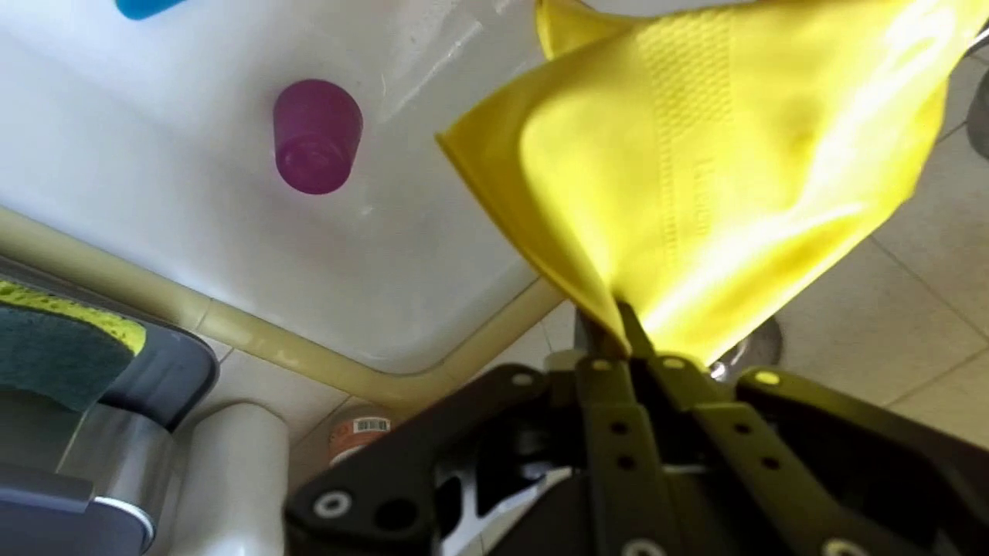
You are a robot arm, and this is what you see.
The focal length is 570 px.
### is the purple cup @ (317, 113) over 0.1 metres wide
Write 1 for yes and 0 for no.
0

